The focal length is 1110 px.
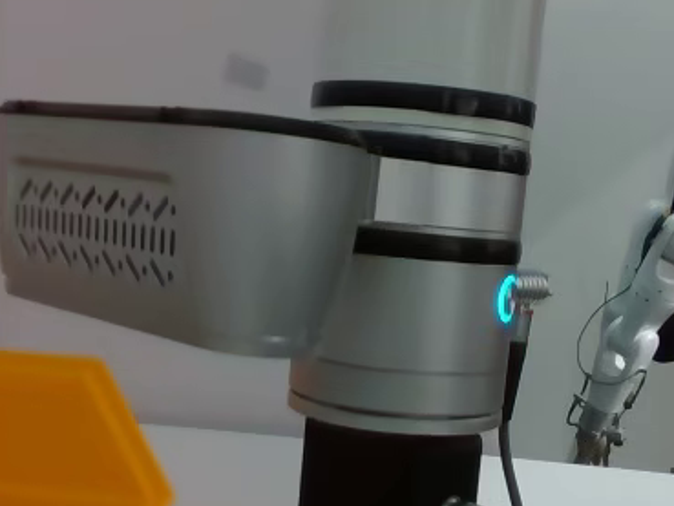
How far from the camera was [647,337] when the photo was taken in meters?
1.89

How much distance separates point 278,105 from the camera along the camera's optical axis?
818mm

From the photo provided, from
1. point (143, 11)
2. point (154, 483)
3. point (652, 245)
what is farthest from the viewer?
point (652, 245)

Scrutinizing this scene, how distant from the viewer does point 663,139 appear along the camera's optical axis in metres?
2.31

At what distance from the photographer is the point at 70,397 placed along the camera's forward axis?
0.49m

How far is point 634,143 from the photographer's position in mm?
2325

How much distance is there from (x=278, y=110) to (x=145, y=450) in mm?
377

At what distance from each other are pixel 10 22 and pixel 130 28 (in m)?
0.09

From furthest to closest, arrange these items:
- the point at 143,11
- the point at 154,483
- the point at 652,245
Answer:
the point at 652,245, the point at 143,11, the point at 154,483

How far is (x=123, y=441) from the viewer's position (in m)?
0.49

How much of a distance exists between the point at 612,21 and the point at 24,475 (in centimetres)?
203.7

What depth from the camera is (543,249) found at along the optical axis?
2.41 m

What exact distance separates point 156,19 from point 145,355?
0.25 meters

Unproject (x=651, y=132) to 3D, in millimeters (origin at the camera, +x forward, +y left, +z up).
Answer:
(2313, -654, 252)

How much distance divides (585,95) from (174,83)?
1.66m

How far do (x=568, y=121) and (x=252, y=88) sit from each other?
165.2 centimetres

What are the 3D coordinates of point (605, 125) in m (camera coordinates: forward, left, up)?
(2.340, -0.564, 0.269)

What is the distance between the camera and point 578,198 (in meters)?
2.38

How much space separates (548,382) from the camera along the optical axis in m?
2.44

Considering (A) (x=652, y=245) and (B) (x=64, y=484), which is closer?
(B) (x=64, y=484)

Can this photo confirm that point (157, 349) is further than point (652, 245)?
No

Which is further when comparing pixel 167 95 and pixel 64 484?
pixel 167 95

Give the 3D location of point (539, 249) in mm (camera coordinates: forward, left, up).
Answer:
(2413, -442, 9)
